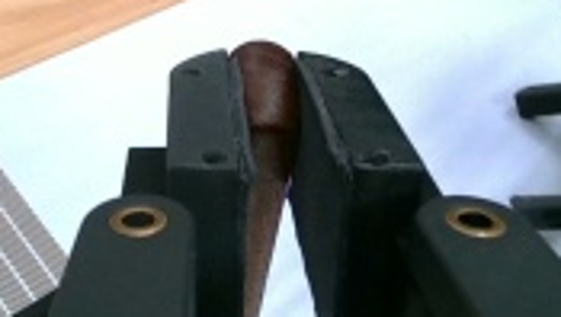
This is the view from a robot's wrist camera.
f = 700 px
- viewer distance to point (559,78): 56 cm
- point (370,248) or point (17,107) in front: point (370,248)
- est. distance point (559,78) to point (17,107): 41 cm
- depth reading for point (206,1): 47 cm
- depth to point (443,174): 46 cm
